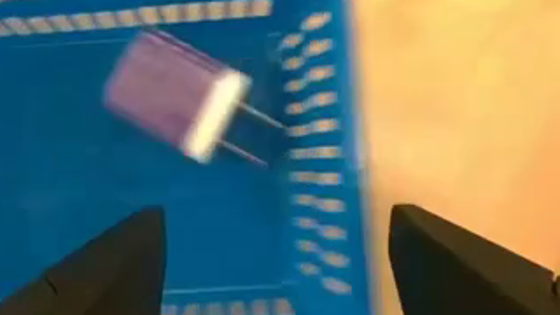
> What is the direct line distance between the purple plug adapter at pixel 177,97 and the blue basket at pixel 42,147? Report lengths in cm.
They're about 5.6 cm apart.
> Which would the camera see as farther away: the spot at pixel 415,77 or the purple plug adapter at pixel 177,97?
The farther one is the spot at pixel 415,77.
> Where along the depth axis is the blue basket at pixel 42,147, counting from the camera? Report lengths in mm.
I'd say 184 mm.
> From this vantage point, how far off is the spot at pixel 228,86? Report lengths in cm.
Looks like 16.1 cm.
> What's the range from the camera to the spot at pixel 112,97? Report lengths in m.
It's about 0.166 m away.
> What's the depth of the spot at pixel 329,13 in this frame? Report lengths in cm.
Depth: 14.2 cm.
